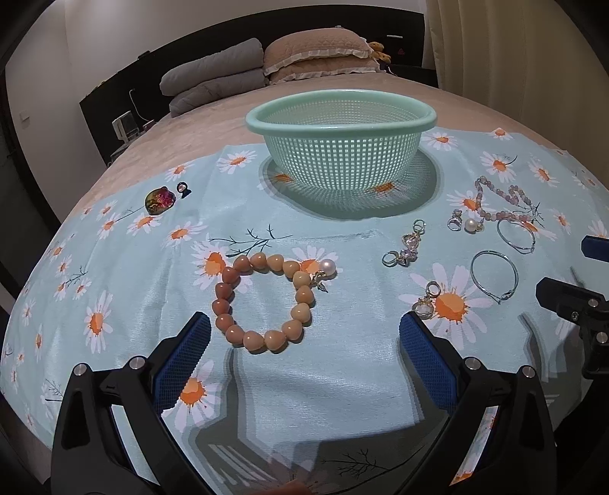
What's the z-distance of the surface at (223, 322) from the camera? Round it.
The surface at (223, 322) sits about 5 inches away.
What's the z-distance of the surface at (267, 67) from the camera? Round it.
The surface at (267, 67) sits about 42 inches away.
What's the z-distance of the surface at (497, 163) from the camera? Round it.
The surface at (497, 163) sits about 9 inches away.
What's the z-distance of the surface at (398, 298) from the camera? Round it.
The surface at (398, 298) sits about 6 inches away.
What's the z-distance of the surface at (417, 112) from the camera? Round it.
The surface at (417, 112) sits about 9 inches away.
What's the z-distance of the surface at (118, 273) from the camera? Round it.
The surface at (118, 273) sits about 8 inches away.
